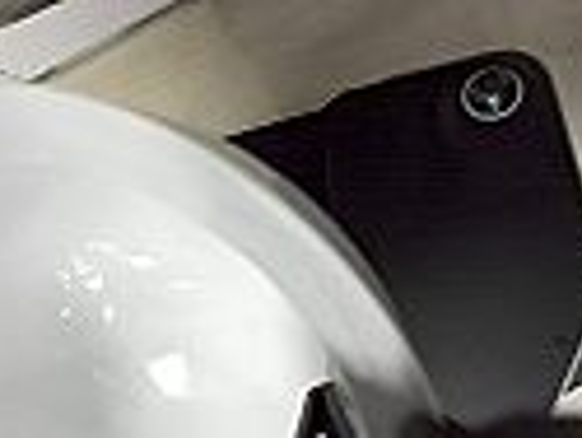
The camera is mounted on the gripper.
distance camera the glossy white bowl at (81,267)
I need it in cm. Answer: about 15.7 cm
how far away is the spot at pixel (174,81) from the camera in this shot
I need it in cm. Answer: about 93.4 cm
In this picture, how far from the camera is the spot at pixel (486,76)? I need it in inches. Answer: about 15.9 in
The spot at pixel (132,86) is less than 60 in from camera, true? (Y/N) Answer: Y
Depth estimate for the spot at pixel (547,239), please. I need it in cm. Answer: about 36.4 cm
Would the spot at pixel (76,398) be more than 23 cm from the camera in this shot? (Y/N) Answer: N
